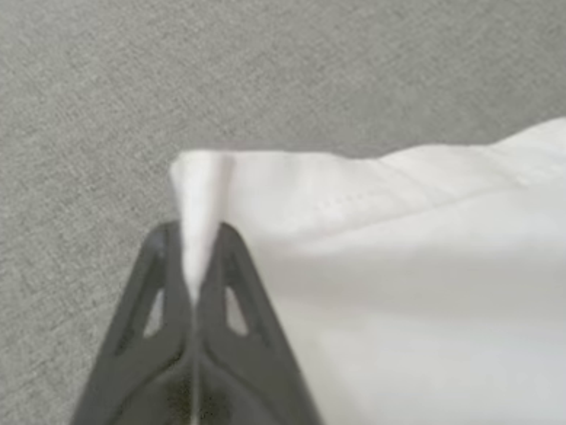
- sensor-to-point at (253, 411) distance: 7.4cm
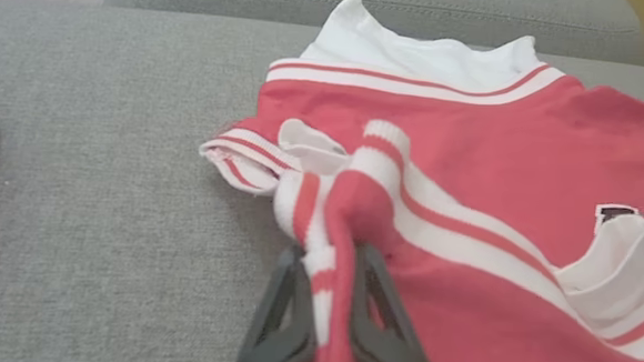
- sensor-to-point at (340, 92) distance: 25.6cm
